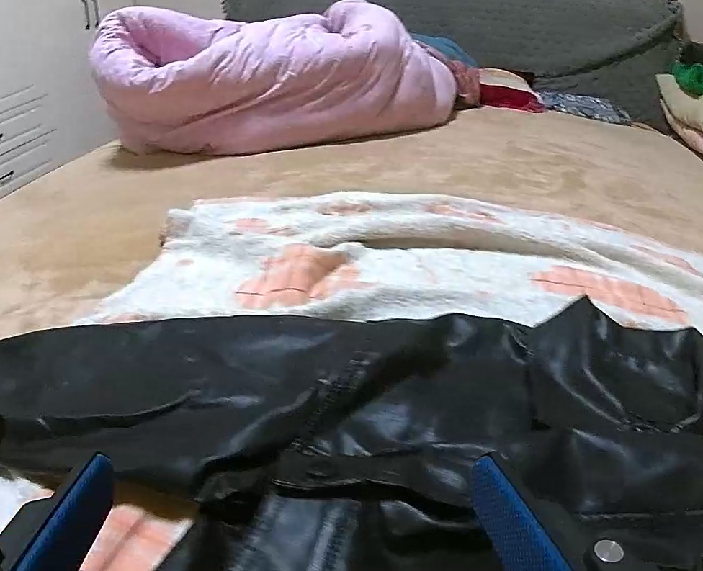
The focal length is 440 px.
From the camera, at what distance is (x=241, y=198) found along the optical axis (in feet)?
2.06

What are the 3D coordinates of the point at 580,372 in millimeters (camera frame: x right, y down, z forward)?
(162, 56, 276)

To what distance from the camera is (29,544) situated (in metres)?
0.06

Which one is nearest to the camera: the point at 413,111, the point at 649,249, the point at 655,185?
the point at 649,249

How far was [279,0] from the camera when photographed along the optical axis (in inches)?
70.38

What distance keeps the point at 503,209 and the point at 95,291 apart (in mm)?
505

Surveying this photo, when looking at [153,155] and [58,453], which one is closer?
[58,453]

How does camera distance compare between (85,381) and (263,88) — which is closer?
(85,381)

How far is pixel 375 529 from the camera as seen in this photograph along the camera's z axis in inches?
7.09

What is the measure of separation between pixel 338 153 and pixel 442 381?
66.6 cm

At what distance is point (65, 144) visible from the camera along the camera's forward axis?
75.80 inches

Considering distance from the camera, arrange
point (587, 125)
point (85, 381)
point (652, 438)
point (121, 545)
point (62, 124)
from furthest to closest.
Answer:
1. point (62, 124)
2. point (587, 125)
3. point (85, 381)
4. point (652, 438)
5. point (121, 545)

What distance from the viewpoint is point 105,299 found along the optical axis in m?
0.41

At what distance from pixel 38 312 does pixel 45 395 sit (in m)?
0.20

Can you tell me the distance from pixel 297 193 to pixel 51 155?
1.97m

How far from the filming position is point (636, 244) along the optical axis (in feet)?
1.59

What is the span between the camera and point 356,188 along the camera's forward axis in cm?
66.7

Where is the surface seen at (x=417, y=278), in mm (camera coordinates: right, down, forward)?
(64, -8, 428)

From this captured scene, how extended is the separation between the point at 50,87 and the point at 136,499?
2.41 metres

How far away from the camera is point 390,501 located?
187mm

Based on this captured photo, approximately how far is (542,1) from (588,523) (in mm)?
1962

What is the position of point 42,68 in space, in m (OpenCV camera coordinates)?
(-1.524, -1.189, 1.665)
